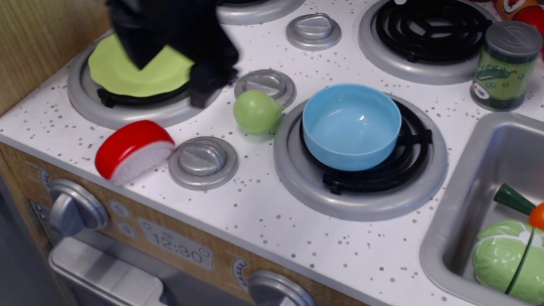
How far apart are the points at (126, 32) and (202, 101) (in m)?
0.064
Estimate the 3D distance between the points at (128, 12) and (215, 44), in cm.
6.8
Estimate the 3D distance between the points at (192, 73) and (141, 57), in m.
0.068
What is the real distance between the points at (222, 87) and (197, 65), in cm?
5.0
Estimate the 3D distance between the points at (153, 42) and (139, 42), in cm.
1.7
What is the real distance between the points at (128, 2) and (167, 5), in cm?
4.3
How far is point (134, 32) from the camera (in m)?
0.393
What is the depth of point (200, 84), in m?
0.374
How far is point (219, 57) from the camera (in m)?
0.353
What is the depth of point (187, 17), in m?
0.355
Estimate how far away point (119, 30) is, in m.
0.388
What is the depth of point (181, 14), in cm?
34.6
